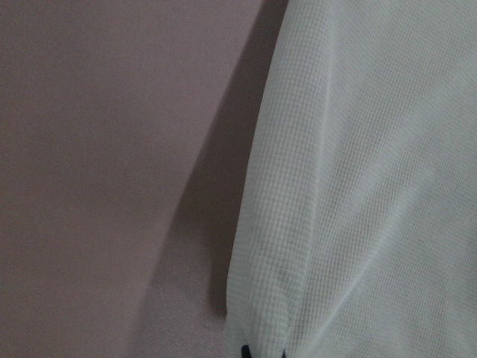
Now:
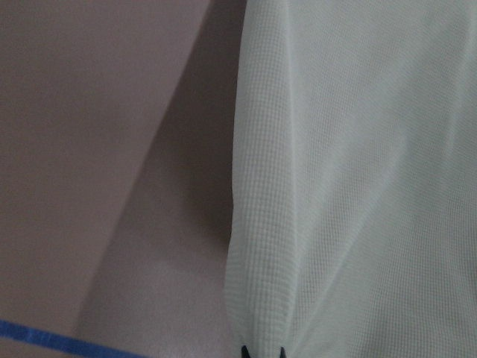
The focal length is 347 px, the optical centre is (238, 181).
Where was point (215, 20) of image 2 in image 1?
[214, 150]
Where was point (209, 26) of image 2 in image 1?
[207, 157]
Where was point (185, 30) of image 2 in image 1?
[177, 164]
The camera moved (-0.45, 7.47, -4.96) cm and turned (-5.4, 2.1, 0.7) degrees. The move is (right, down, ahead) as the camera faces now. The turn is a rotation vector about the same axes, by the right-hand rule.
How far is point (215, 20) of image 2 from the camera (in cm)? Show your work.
In image 1: (214, 150)
Lens distortion: small
Corrected for the turn = (214, 150) rotated by (5.4, -2.1, -0.7) degrees = (200, 117)
Disparity in y = 117 - 20 = 97 px
Pixels from centre = 117 - 181 = -64 px
Depth = (focal length · move down - pixels from centre · move ahead) / disparity = (347 · 7.47 - (-64) · (-4.96)) / 97 = (2592.09 - 317.44) / 97 = 2274.65 / 97 = 23.4 cm
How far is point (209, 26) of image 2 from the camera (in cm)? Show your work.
In image 1: (207, 157)
Lens distortion: small
Corrected for the turn = (207, 157) rotated by (5.4, -2.1, -0.7) degrees = (193, 124)
Disparity in y = 124 - 26 = 98 px
Pixels from centre = 124 - 181 = -57 px
Depth = (focal length · move down - pixels from centre · move ahead) / disparity = (347 · 7.47 - (-57) · (-4.96)) / 98 = (2592.09 - 282.72) / 98 = 2309.37 / 98 = 23.6 cm
